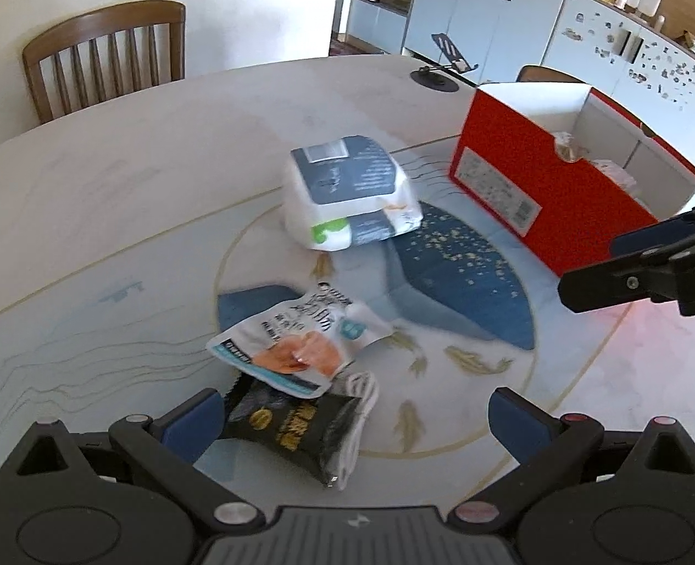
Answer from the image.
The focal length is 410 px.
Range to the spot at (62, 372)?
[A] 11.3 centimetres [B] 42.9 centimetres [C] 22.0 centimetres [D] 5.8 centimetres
[C]
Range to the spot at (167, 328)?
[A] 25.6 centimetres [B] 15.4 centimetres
[A]
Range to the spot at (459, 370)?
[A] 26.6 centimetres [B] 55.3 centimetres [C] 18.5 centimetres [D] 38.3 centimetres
[A]
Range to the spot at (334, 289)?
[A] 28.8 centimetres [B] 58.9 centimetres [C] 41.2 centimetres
[A]
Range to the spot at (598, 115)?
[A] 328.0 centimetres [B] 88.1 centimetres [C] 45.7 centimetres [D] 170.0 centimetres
[C]
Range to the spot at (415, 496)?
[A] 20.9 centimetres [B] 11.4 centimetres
[A]
